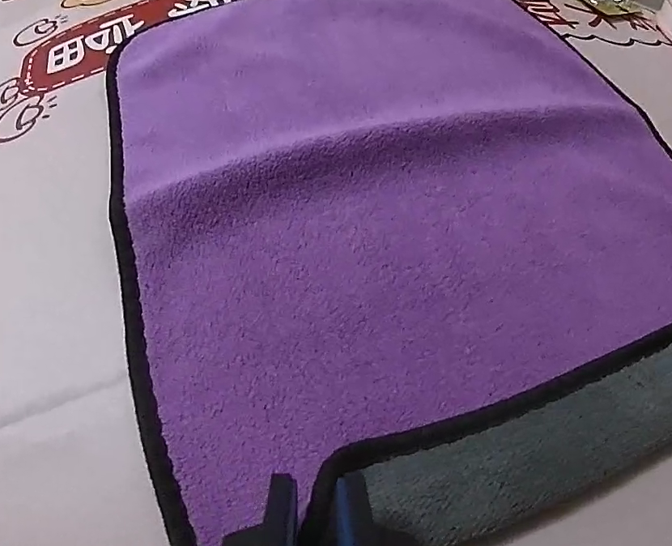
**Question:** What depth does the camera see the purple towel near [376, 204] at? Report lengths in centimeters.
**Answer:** 20.6

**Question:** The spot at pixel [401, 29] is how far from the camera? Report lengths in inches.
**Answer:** 11.1

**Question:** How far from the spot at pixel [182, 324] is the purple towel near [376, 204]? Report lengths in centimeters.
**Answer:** 9.1

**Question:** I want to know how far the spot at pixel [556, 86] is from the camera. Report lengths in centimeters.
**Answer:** 26.0

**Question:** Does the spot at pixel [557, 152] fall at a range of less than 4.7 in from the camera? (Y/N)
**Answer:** N

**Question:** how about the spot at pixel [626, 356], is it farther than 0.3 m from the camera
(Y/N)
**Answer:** N

